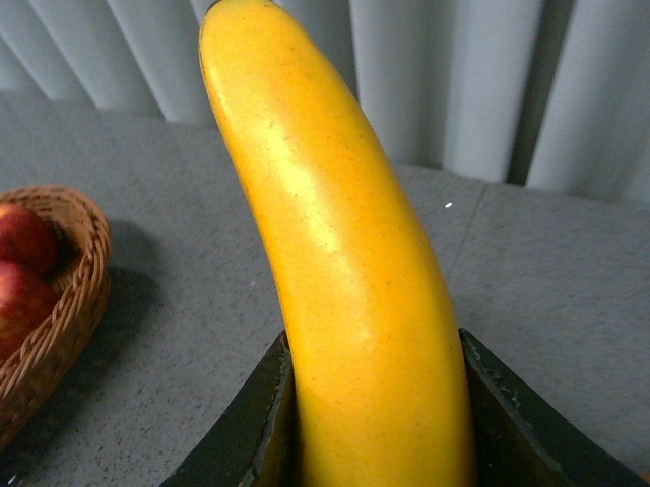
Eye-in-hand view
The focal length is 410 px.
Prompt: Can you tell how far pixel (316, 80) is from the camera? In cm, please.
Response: I'd say 8.8 centimeters.

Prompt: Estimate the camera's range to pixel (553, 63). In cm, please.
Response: I'd say 32.3 centimeters.

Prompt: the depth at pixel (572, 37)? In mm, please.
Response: The camera is 292 millimeters from pixel (572, 37).

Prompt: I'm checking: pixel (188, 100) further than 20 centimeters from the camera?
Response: yes

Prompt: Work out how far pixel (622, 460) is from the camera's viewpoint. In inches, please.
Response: Pixel (622, 460) sits about 8.8 inches away.

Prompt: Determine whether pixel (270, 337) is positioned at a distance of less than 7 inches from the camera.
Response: no

